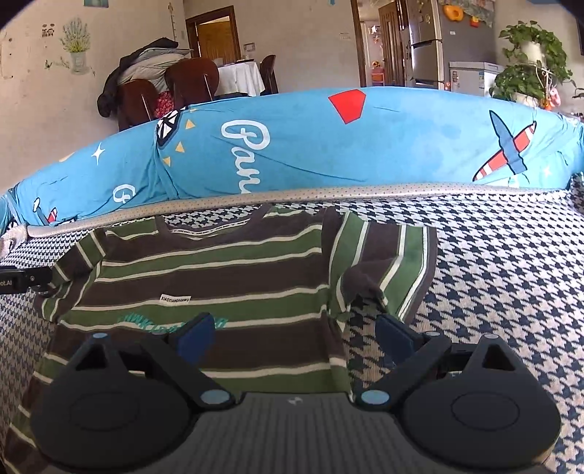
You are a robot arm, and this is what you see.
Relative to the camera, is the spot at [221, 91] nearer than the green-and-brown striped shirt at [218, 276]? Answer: no
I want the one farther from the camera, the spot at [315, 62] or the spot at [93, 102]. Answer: the spot at [315, 62]
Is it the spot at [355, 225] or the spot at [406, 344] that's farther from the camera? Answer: the spot at [355, 225]
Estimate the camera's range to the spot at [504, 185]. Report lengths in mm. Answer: roughly 378 millimetres
